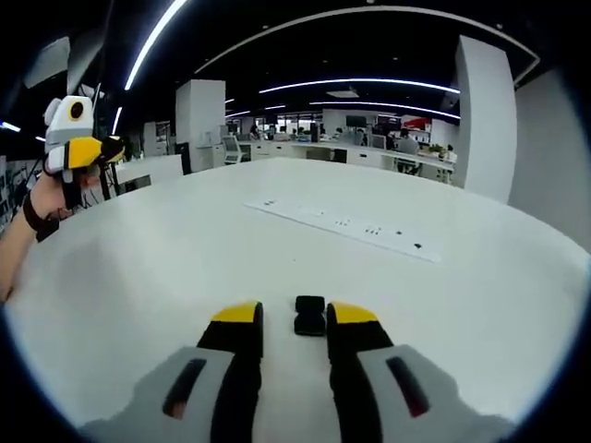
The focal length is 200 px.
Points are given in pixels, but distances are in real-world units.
The distance of point (289, 315) from point (382, 143) is about 4.33m.
The actual distance between point (404, 263) and point (178, 99) is close to 5.62m.
Of point (404, 263) and point (182, 337), the one with the larger depth is point (404, 263).
By my estimate, point (289, 315) is 0.12m from the camera.
Point (182, 337) and point (351, 252) sit about 0.17m from each other.
